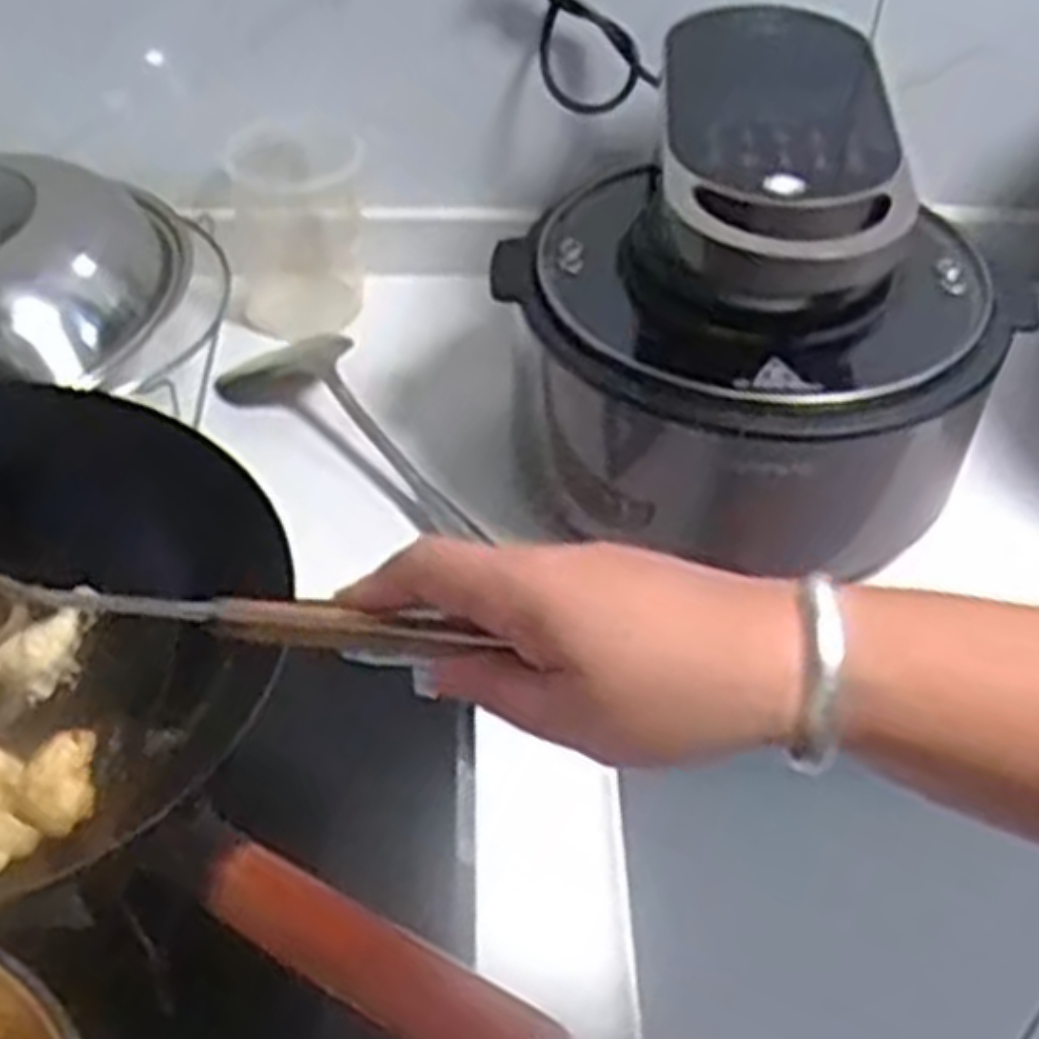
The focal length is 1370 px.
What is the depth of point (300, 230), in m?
1.02
